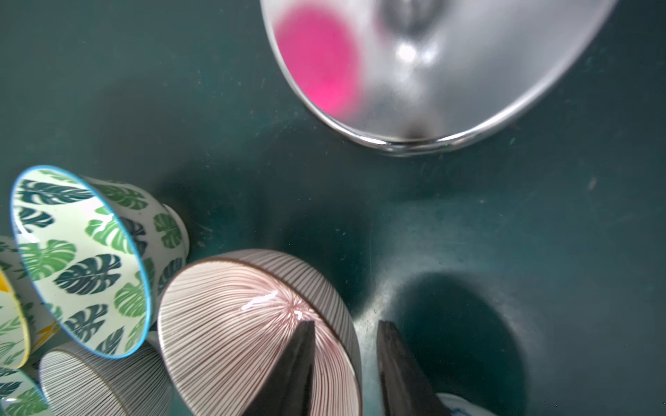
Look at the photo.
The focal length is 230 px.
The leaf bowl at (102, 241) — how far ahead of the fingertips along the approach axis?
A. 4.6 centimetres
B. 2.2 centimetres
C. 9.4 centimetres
C
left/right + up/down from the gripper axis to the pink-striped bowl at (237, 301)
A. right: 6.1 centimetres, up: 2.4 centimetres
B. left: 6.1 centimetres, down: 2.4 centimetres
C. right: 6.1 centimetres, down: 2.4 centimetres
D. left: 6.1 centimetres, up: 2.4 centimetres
B
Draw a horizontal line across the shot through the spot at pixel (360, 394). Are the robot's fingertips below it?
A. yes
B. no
B
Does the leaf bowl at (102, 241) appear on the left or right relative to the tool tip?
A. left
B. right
A
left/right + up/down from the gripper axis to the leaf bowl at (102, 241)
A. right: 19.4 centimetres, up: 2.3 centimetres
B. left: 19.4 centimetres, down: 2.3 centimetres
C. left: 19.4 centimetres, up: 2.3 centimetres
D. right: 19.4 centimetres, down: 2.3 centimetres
B
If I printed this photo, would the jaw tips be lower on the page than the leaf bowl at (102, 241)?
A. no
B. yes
B
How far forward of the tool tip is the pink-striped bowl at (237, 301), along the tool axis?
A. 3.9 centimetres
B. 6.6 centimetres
A
